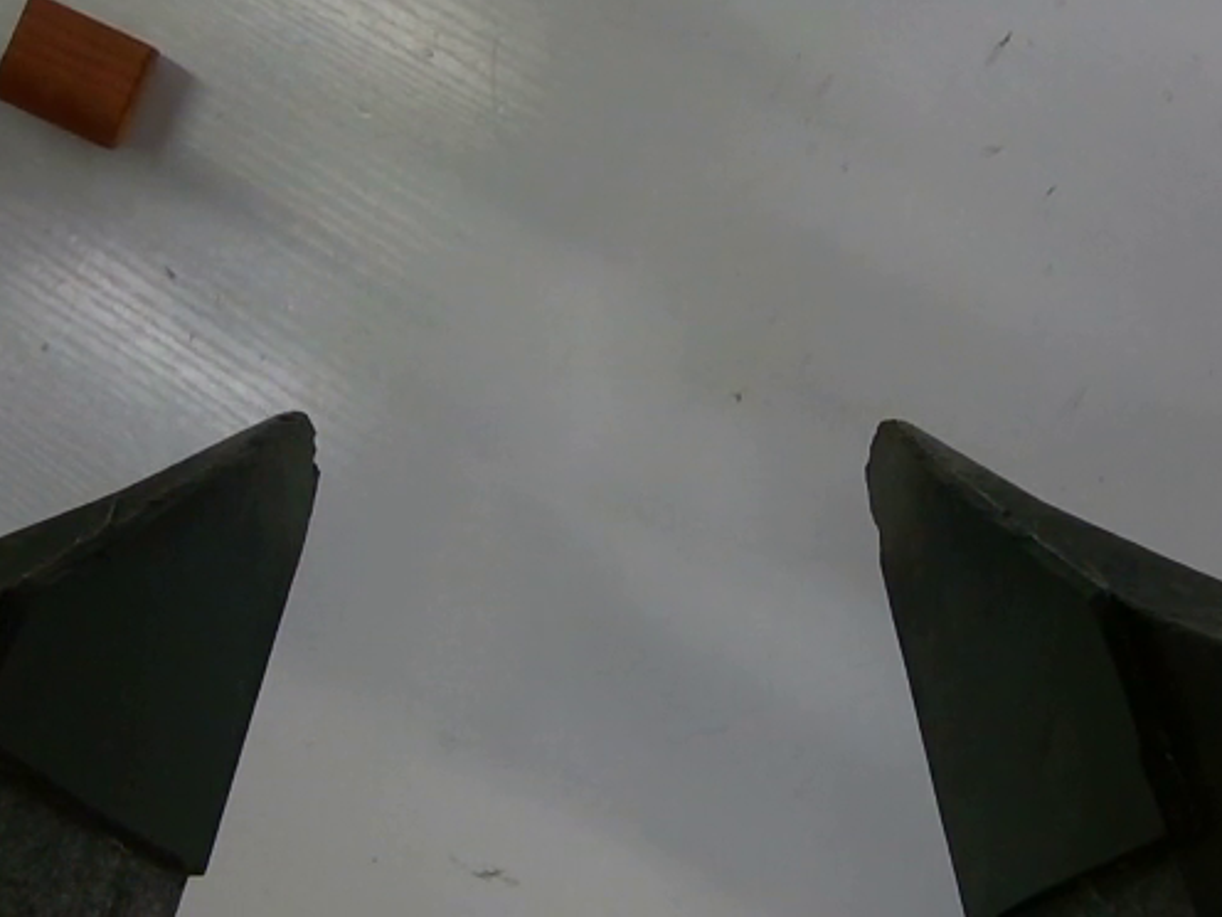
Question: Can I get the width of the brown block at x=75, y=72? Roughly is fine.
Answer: 36 mm.

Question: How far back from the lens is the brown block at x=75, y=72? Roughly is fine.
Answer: 252 mm.

